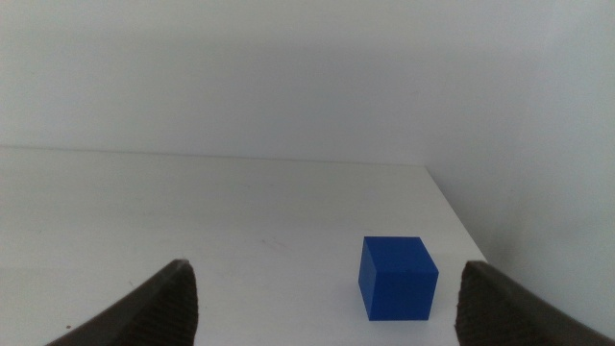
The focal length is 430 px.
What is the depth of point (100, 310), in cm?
35.2
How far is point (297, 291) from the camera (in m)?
0.385
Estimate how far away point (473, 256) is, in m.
0.452
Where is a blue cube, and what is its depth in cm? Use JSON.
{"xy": [396, 277], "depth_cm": 33.3}
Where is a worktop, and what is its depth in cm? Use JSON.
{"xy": [193, 211], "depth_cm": 50.5}
